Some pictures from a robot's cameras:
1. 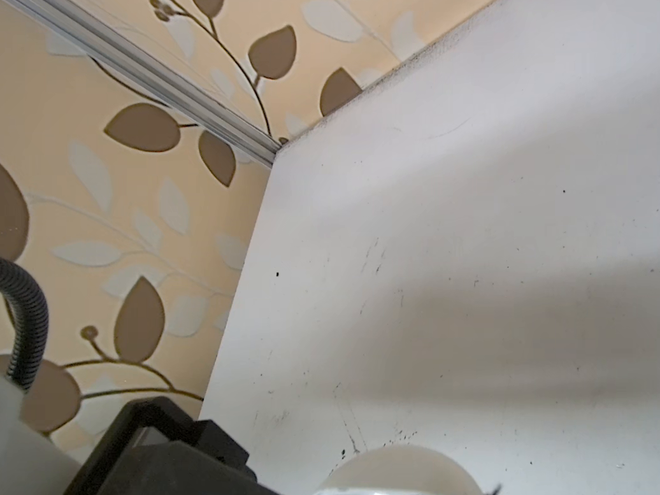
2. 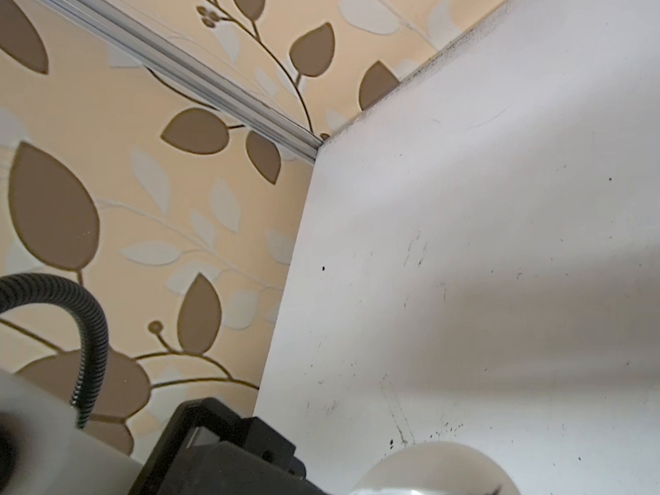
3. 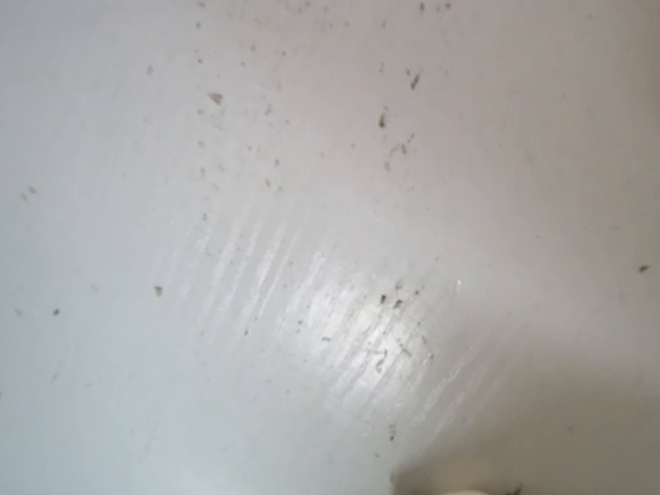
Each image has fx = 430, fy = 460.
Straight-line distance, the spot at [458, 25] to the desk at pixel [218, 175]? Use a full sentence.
A string stretched from the spot at [458, 25] to the desk at pixel [218, 175] would measure 5.9 centimetres.
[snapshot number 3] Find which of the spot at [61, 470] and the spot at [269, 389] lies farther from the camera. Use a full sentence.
For the spot at [61, 470] versus the spot at [269, 389], the deeper object is the spot at [61, 470].
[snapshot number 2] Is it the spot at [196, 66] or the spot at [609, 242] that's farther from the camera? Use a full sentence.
In terms of distance to the camera, between the spot at [196, 66] and the spot at [609, 242] the larger belongs to the spot at [196, 66].
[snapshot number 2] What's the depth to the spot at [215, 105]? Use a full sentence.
The photo places the spot at [215, 105] at a depth of 78.5 centimetres.
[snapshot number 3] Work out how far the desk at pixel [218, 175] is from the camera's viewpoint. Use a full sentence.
The distance from the camera to the desk at pixel [218, 175] comes out to 10.6 centimetres.
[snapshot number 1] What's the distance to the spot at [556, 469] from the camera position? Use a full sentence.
The z-distance from the camera to the spot at [556, 469] is 21.5 centimetres.
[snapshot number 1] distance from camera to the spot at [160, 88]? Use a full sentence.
The camera is separated from the spot at [160, 88] by 75.6 centimetres.
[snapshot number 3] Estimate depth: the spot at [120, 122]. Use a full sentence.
Relative to the camera, the spot at [120, 122] sits at a depth of 11.5 centimetres.
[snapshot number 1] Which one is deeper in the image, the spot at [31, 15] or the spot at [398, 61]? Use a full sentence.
Depth comparison of the spot at [398, 61] and the spot at [31, 15]: the farther is the spot at [31, 15].
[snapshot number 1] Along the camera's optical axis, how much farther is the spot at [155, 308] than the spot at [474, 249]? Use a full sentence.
How much farther the spot at [155, 308] is than the spot at [474, 249] from the camera: 36.4 centimetres.
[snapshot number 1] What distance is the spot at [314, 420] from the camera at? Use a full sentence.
By my estimate, the spot at [314, 420] is 41.6 centimetres from the camera.
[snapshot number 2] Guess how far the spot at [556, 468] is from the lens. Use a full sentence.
The camera is separated from the spot at [556, 468] by 22.8 centimetres.
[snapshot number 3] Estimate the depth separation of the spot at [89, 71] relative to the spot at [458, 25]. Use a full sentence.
Relative to the spot at [458, 25], the spot at [89, 71] is further back by 3.4 centimetres.
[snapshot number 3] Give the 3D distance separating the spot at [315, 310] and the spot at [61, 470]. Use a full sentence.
The spot at [315, 310] and the spot at [61, 470] are 8.6 centimetres apart.
